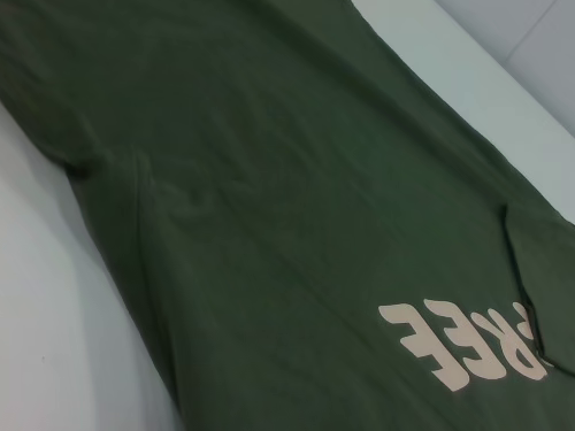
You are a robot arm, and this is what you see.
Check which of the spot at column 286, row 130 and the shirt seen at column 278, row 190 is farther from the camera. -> The spot at column 286, row 130.
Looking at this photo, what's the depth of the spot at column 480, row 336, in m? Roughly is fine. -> 0.40m.
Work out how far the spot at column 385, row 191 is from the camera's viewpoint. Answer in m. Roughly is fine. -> 0.47m.
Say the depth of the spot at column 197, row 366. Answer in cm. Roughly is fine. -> 24cm.
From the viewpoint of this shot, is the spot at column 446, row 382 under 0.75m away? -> Yes.
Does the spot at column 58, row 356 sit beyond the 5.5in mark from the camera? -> Yes.
